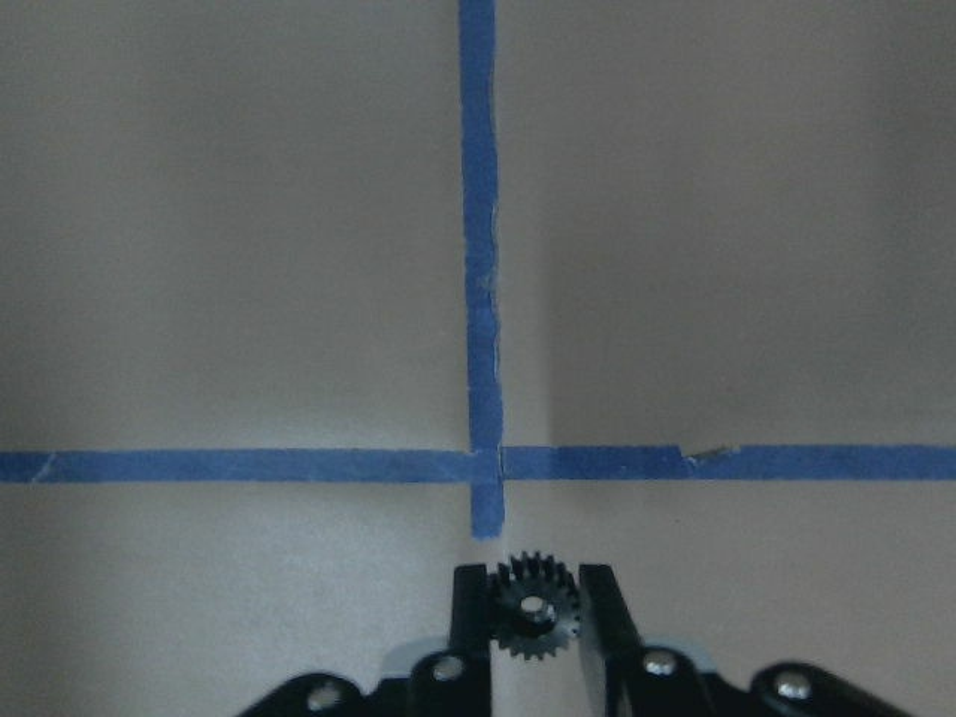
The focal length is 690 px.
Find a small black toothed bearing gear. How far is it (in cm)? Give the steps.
Location: (535, 605)
Endpoints: (532, 555), (538, 657)
Span in pixels = √((538 − 532)² + (657 − 555)²) = 102 px
Actual span ≈ 2.1 cm
Distance from the camera = focal length × actual span / span in pixels = 690 × 2.1 / 102 = 14.2 cm
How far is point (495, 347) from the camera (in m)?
0.197
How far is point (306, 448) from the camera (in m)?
0.206
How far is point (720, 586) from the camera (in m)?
0.197
